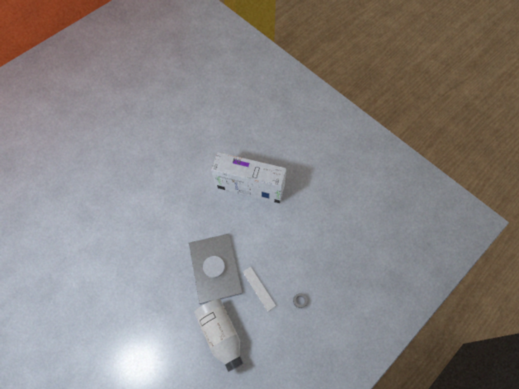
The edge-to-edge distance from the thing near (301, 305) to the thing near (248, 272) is 33 mm.
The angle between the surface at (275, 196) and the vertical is 0°.
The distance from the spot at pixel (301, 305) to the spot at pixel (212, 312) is 168 mm.
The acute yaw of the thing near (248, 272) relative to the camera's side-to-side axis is 57°.
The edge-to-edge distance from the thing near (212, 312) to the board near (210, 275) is 6 mm.
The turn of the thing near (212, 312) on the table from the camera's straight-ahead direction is 27°.
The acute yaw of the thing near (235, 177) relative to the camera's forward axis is 74°.
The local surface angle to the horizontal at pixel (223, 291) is 0°.
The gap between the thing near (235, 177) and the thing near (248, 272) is 148 mm.
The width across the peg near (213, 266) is 41 mm.
